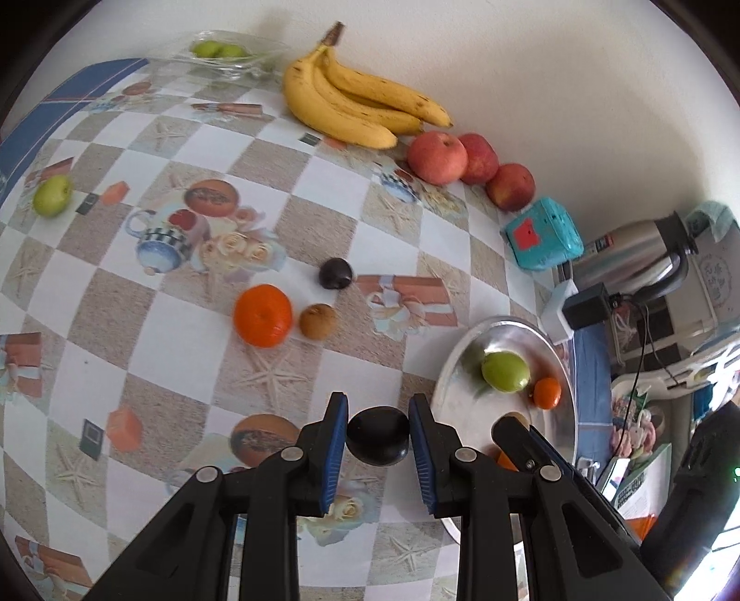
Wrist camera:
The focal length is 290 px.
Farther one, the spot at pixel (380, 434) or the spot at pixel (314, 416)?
the spot at pixel (314, 416)

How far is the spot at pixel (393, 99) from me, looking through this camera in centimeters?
27.1 cm

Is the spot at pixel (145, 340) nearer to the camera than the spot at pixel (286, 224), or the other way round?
the spot at pixel (145, 340)

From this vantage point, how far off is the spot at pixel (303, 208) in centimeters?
22.8 cm

